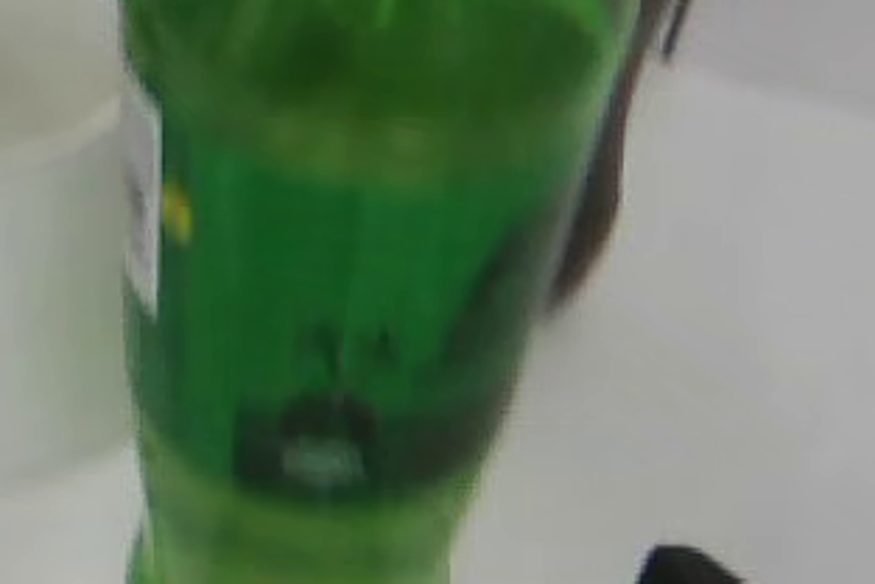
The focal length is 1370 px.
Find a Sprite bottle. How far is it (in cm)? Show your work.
Location: (342, 294)
Opposite edges: (129, 264), (554, 264)
Size in the image = 554 - 129 = 425 px
Physical size ≈ 5.0 cm
Distance = focal length · physical size / size in the image = 1370 · 5.0 / 425 = 16.1 cm
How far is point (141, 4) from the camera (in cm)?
13.9
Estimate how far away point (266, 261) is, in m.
0.146
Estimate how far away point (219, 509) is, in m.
0.181
